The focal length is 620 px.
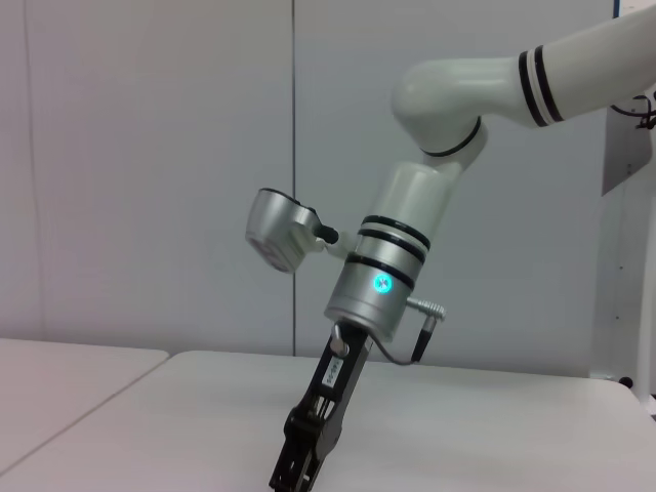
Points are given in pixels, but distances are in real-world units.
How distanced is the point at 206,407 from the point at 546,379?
410 mm

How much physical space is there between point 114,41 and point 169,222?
10.03 inches

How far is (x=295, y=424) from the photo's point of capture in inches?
17.85

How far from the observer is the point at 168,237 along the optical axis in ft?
2.90

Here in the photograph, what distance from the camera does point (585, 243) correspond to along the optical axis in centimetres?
78.6

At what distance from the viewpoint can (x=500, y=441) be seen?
1.964 feet

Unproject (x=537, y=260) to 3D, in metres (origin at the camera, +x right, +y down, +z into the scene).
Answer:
(0.275, 0.014, 0.798)

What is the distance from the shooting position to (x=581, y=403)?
69.4 centimetres

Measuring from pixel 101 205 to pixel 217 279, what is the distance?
0.20 m

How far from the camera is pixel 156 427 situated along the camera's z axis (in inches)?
24.65

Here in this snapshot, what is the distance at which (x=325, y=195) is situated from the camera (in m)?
0.84

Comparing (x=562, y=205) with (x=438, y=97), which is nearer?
(x=438, y=97)

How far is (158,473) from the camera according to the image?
0.54 meters

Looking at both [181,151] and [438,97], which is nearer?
[438,97]

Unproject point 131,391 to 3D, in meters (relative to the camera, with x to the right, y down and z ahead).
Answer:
(-0.218, 0.163, 0.726)

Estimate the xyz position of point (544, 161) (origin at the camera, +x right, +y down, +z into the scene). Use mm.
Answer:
(277, -110, 780)

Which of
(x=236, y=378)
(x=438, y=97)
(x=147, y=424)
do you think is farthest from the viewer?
(x=236, y=378)

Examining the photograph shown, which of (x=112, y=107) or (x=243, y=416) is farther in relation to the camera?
(x=112, y=107)

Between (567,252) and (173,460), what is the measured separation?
531 mm

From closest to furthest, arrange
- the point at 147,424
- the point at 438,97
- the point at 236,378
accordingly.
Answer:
the point at 438,97, the point at 147,424, the point at 236,378

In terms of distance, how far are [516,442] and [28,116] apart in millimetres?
763

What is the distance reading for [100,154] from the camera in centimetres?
88.3

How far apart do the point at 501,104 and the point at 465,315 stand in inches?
15.83
